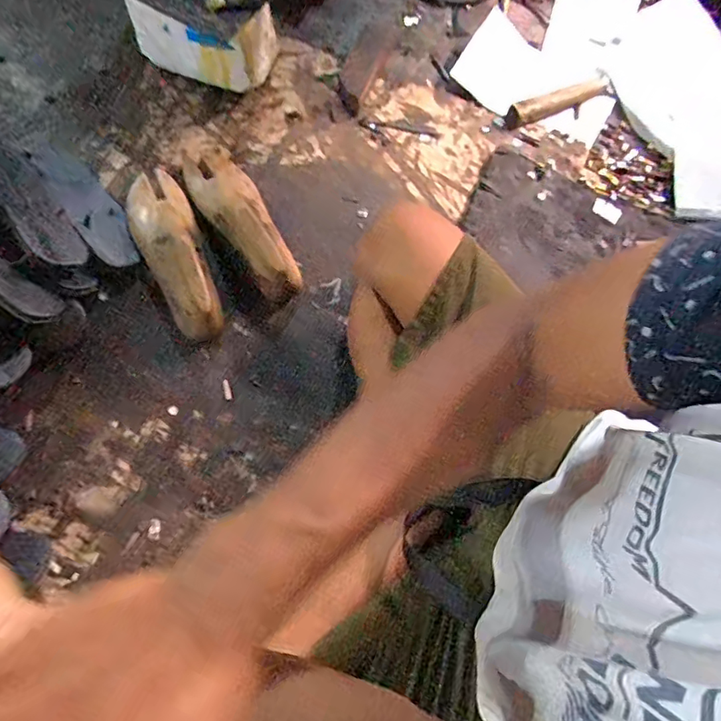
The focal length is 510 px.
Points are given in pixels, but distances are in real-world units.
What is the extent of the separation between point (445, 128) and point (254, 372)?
45.6 cm

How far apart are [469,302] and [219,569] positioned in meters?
0.37

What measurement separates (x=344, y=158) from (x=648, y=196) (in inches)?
17.45

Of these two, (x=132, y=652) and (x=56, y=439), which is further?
(x=56, y=439)

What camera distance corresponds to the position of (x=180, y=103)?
761mm

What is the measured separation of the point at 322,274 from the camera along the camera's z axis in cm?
69.1

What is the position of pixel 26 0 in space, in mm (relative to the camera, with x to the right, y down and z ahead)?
(-473, -509, 721)

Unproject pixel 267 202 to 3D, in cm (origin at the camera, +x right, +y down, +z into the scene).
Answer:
(-13.0, -22.2, 71.5)

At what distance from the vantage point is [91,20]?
0.74m

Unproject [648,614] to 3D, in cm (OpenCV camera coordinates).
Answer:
(12.3, 10.9, 21.8)

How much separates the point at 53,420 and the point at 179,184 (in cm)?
35.0

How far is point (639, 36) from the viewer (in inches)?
30.68

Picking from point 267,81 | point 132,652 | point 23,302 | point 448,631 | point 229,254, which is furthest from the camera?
point 267,81

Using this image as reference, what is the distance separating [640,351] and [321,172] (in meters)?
0.59

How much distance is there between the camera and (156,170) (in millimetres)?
691

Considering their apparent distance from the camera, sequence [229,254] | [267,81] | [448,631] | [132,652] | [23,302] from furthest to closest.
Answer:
[267,81]
[229,254]
[23,302]
[448,631]
[132,652]

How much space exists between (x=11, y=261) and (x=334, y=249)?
38.5cm

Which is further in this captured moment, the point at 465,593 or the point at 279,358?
the point at 279,358

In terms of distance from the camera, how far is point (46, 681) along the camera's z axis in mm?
211

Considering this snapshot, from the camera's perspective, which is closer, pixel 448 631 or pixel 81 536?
pixel 448 631

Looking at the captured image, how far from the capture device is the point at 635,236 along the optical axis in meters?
0.71

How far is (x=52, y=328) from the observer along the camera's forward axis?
0.61 metres

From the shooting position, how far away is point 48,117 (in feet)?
2.38
